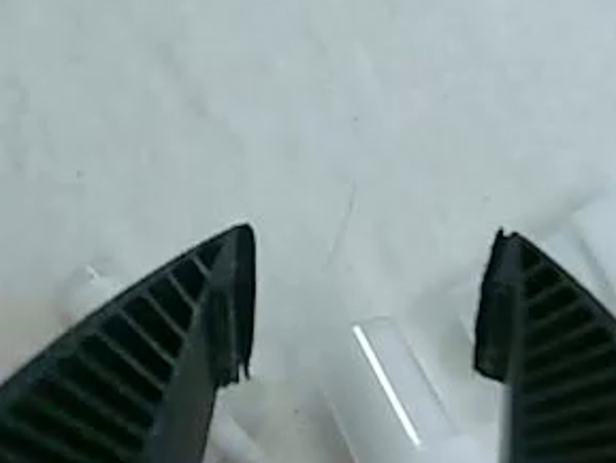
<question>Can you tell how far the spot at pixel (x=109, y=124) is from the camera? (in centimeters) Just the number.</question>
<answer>22.7</answer>
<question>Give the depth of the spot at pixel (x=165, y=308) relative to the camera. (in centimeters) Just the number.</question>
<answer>12.4</answer>
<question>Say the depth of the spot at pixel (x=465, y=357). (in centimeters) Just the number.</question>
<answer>19.3</answer>
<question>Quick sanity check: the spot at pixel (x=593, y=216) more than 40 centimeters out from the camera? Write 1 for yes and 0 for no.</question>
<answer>0</answer>
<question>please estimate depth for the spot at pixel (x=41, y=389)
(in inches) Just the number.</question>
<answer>4.1</answer>
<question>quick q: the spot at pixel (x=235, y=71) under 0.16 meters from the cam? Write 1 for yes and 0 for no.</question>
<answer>0</answer>
